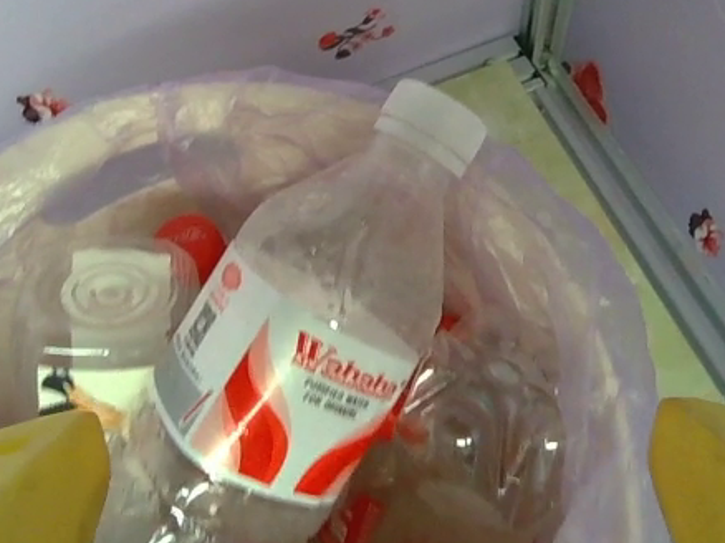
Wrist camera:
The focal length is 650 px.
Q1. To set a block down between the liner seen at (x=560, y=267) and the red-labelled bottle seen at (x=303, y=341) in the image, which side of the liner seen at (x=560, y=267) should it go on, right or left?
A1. left

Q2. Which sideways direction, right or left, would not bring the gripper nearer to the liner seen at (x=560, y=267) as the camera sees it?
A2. left

